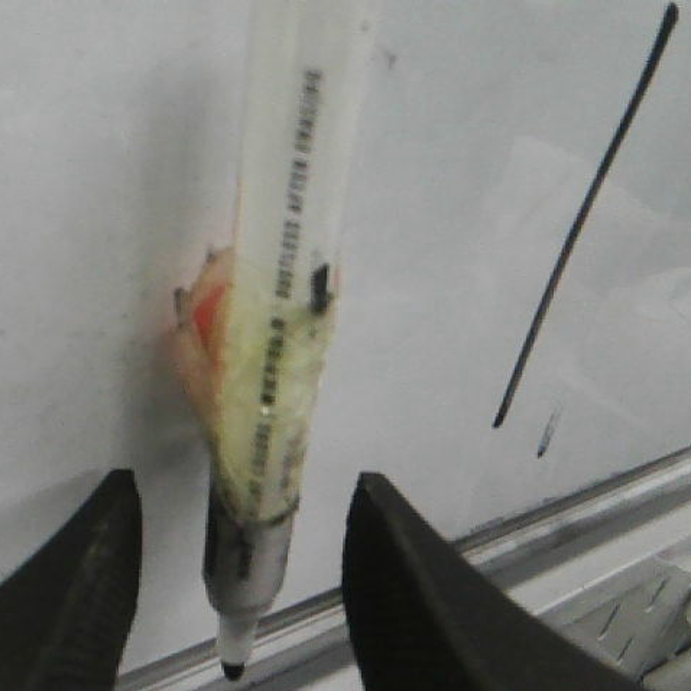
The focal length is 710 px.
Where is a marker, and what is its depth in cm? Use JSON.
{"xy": [256, 317], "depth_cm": 9.9}
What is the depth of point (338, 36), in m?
0.08
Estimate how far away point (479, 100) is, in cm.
13.2
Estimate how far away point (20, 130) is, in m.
0.09
